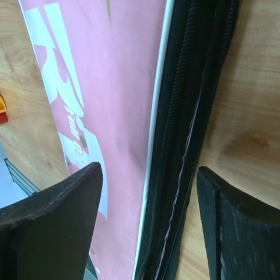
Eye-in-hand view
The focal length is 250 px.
How far is the racket bag located at (x=118, y=88) from where the picture was taken?
A) 14.2 centimetres B) 28.3 centimetres C) 56.7 centimetres D) 113.3 centimetres
-> A
State the lateral offset of the racket bag located at (x=118, y=88) with respect to the gripper tips.
-> Left 1.7 centimetres
